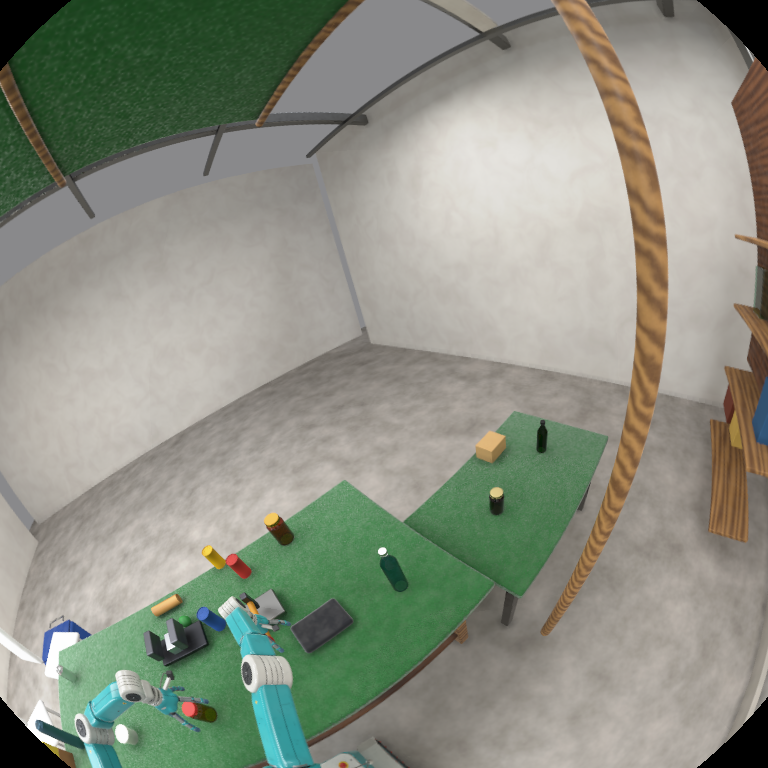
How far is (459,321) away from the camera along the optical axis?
418.8cm

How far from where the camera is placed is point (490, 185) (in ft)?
9.04

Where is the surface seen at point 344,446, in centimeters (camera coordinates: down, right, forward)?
(67.7, -42.8, 316.9)

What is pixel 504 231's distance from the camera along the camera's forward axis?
296.4cm

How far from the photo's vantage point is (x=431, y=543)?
1080mm

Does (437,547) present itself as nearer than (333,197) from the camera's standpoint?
Yes

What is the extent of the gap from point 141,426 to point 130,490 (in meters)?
1.43

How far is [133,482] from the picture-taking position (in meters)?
3.45

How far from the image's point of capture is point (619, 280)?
2.22m

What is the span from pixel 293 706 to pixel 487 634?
1.32m

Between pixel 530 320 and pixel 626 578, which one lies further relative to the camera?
pixel 530 320

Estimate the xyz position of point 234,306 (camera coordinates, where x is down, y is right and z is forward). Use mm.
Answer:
(-1478, -2852, 5079)

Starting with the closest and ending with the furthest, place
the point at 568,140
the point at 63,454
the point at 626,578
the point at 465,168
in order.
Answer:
the point at 626,578, the point at 568,140, the point at 465,168, the point at 63,454

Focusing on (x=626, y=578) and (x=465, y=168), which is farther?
(x=465, y=168)

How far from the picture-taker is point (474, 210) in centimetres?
309.5

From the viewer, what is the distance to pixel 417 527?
4.223ft

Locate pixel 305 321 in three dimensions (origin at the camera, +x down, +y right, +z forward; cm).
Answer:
(-132.7, -166.7, 610.1)

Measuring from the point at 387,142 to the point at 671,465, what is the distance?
5.08 meters

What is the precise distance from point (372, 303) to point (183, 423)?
4349 millimetres

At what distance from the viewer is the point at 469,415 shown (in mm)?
3073

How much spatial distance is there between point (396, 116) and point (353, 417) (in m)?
4.24

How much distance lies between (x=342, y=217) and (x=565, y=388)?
4677 mm

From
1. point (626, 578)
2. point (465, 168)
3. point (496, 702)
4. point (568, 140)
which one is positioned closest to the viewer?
point (496, 702)
